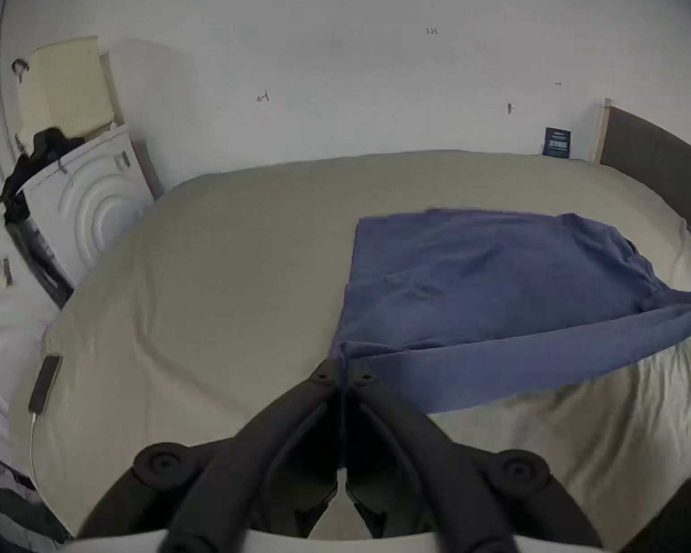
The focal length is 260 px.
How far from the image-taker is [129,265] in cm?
48.4

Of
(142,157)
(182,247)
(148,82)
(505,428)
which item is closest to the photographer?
(505,428)

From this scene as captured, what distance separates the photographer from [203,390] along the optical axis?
26.8 centimetres

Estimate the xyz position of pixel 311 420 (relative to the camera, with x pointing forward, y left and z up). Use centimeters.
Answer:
(7.4, 1.1, -4.7)

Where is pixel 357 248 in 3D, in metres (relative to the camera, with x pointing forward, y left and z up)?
(0.432, -0.020, 0.048)

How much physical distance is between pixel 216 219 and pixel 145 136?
806 millimetres

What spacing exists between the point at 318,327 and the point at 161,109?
116.2cm

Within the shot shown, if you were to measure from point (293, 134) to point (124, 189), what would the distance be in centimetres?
73.0

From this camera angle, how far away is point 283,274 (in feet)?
1.35

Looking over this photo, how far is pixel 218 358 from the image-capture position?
303mm

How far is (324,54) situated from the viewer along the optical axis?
26.07 inches

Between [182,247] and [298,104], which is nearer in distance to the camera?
[182,247]

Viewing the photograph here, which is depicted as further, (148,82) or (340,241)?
(148,82)

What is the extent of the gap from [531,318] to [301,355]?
0.969ft

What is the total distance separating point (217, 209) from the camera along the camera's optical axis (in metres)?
0.63

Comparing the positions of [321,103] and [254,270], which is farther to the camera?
[321,103]

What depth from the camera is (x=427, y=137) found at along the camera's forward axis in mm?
871

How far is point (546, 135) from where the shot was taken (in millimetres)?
798

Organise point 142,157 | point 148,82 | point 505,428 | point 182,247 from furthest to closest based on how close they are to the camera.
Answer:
point 142,157, point 148,82, point 182,247, point 505,428

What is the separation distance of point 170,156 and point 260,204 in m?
0.73

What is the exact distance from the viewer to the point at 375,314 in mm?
315

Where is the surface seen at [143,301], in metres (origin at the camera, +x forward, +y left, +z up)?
(0.387, 0.384, -0.057)

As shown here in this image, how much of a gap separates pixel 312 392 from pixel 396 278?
0.940ft
